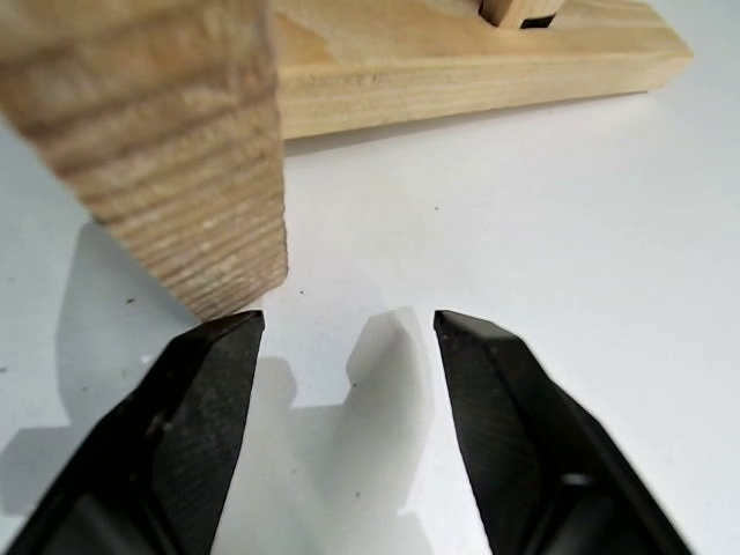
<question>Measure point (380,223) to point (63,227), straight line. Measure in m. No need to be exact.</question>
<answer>roughly 0.10m</answer>
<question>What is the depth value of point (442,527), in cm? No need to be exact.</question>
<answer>Around 10cm.</answer>
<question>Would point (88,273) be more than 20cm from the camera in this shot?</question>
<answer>no</answer>
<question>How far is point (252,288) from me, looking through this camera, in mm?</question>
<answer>It's about 103mm away.</answer>
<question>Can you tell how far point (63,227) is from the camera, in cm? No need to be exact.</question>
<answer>Its depth is about 11cm.</answer>
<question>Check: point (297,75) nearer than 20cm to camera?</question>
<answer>yes</answer>
